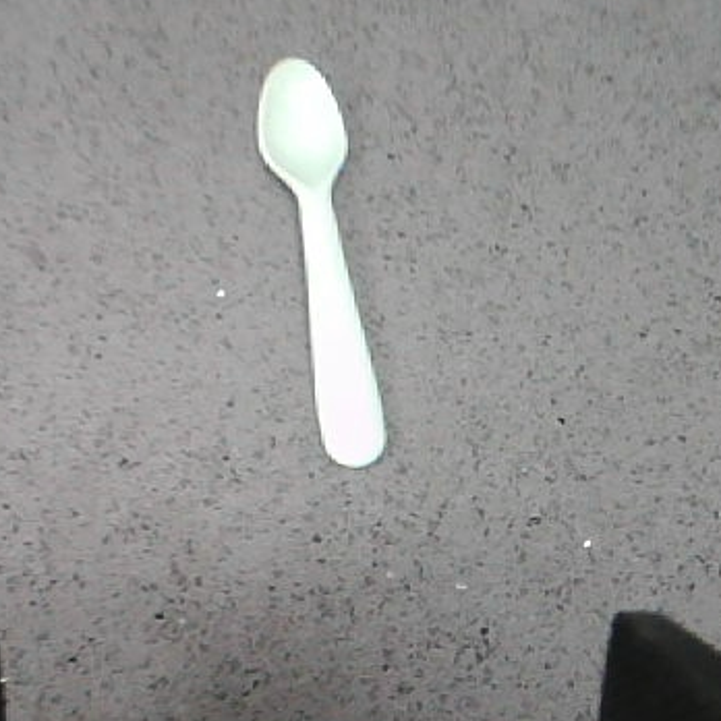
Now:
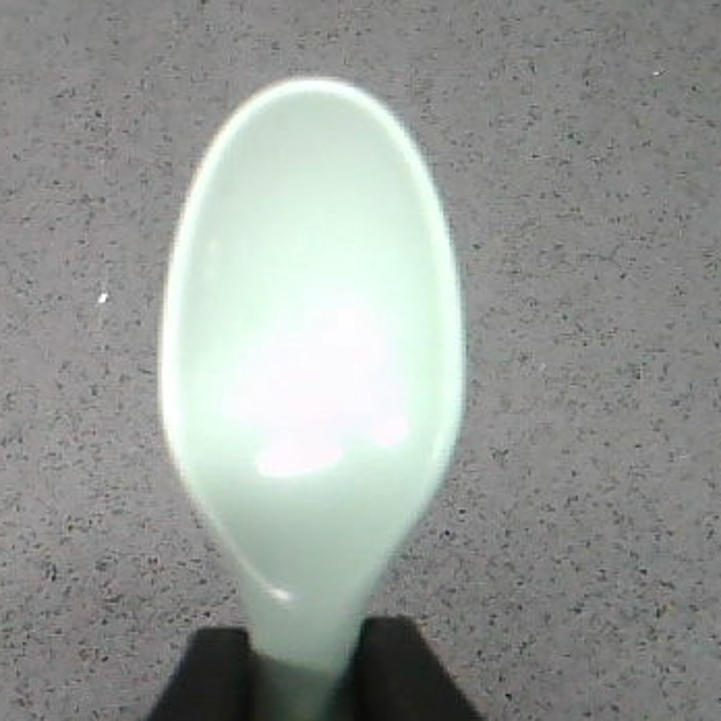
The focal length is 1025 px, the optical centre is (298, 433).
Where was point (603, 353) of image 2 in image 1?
[679, 69]
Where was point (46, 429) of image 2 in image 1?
[36, 108]
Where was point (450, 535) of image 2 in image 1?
[500, 250]
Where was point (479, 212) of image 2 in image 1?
out of view
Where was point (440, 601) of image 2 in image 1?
[486, 318]
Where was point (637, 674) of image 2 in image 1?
[705, 405]
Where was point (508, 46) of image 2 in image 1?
out of view
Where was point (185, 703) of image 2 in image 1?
on the gripper
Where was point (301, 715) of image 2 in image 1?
moved
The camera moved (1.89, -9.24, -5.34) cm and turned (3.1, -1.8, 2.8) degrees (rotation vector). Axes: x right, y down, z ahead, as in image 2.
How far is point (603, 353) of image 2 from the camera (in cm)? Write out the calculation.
Same point in image 1: (679, 69)
Lens distortion: small
Without the rotation = (679, 69) rotated by (-3.1, 1.8, -2.8) degrees = (692, 108)
Parallax in y = 108 - 353 = -245 px
Pixels from centre = 108 - 433 = -325 px
Depth = (focal length * move down - pixels from centre * move ahead) / parallax = (1025 * (-9.24) - (-325) * (-5.34)) / (-245) = (-9471 - 1735.5) / (-245) = -11206.5 / (-245) = 45.7 cm
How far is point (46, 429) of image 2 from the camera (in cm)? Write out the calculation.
Same point in image 1: (36, 108)
Lens distortion: small
Without the rotation = (36, 108) rotated by (-3.1, 1.8, -2.8) degrees = (60, 182)
Parallax in y = 182 - 429 = -247 px
Pixels from centre = 182 - 433 = -251 px
Depth = (focal length * move down - pixels from centre * move ahead) / parallax = (1025 * (-9.24) - (-251) * (-5.34)) / (-247) = (-9471 - 1340.34) / (-247) = -10811.34 / (-247) = 43.8 cm
